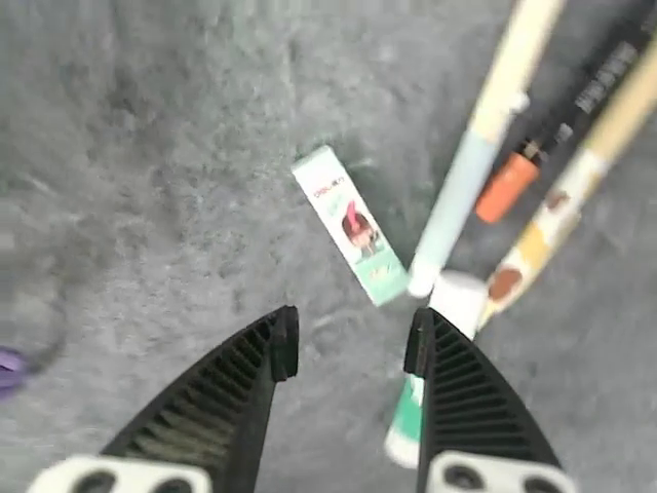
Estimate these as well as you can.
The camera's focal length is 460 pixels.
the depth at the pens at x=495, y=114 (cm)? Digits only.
16.9
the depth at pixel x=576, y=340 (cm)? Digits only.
20.3
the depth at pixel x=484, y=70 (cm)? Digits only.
17.3
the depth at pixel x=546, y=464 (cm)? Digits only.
7.7
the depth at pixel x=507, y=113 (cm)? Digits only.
17.1
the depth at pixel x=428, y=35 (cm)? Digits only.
16.9
